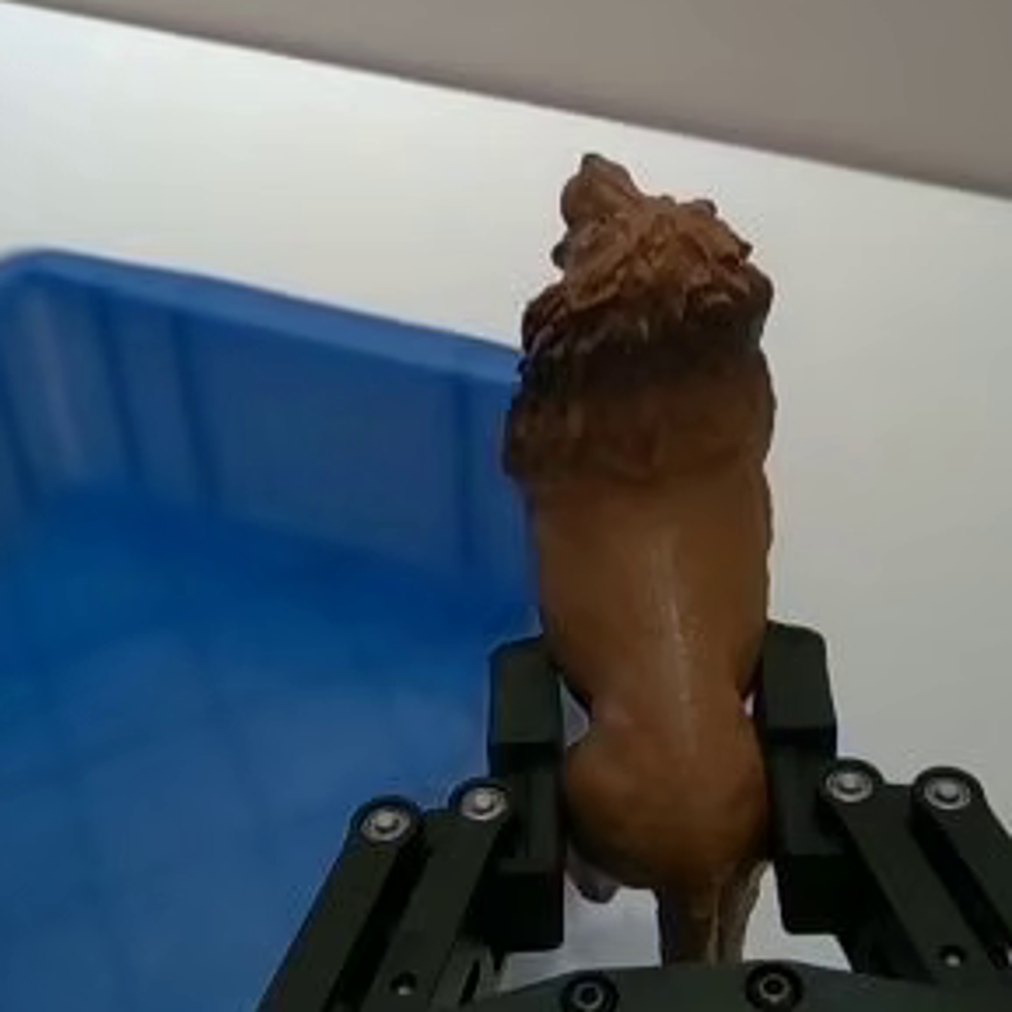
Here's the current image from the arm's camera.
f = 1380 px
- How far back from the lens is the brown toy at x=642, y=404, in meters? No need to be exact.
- The brown toy at x=642, y=404 sits about 0.16 m away.
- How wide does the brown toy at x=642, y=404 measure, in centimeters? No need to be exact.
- Just about 3 cm.
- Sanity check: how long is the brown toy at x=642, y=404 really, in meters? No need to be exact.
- It's 0.08 m long.
